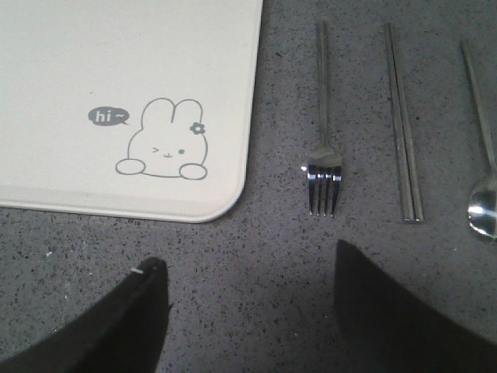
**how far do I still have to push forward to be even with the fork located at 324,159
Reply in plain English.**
6.8 in along the approach axis.

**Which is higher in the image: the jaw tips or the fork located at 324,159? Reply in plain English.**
In the image, the fork located at 324,159 appears higher than the jaw tips.

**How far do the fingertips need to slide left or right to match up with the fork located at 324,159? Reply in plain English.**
2.1 in to the right to line up with the fork located at 324,159.

